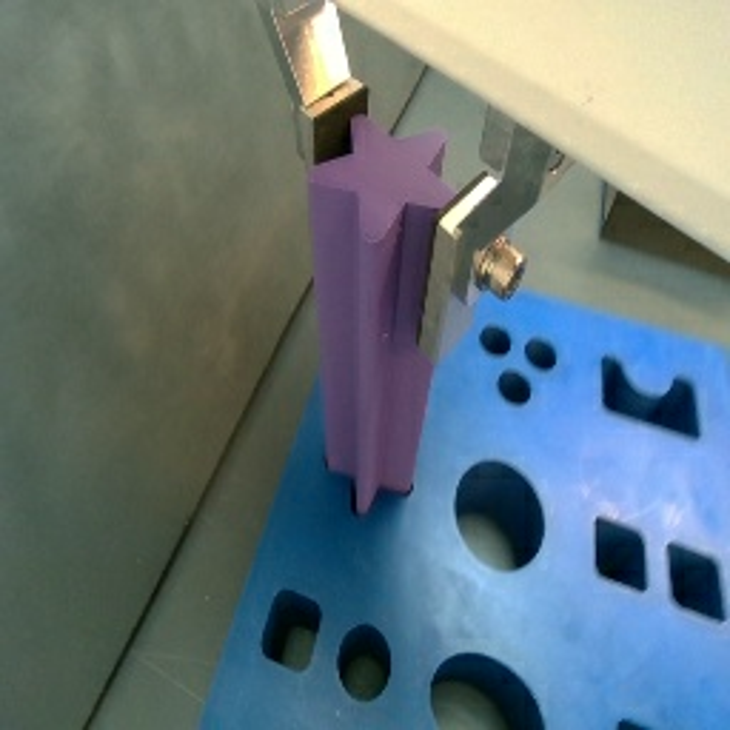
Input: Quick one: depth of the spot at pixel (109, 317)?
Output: 0.246 meters
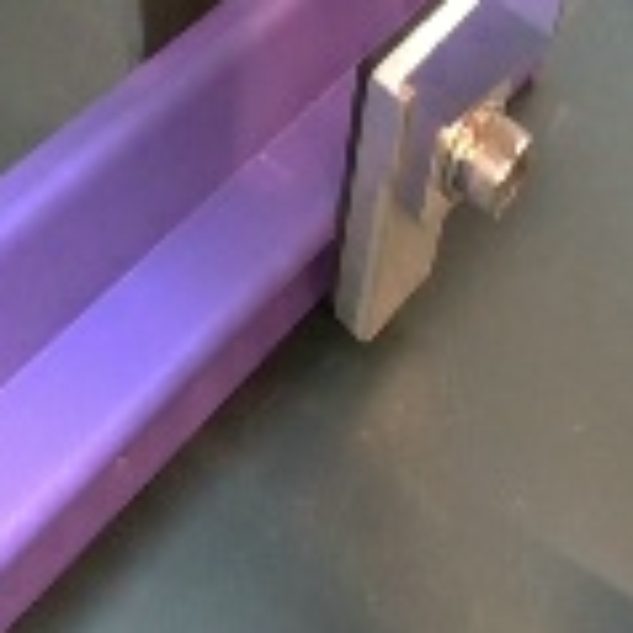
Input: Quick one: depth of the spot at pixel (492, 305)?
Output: 0.156 meters
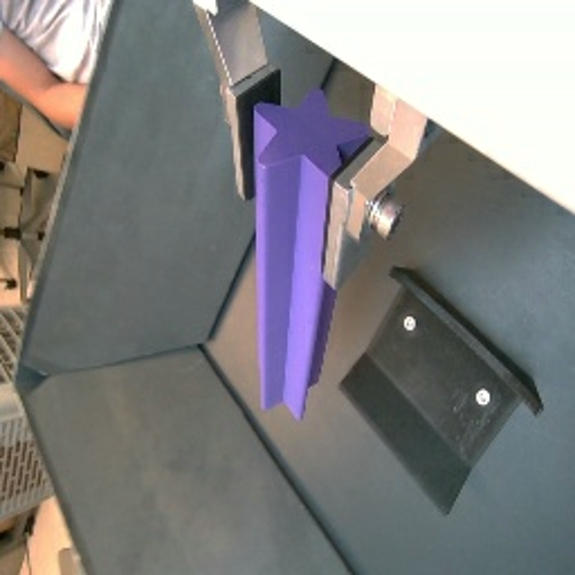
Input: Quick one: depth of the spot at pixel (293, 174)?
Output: 0.121 meters
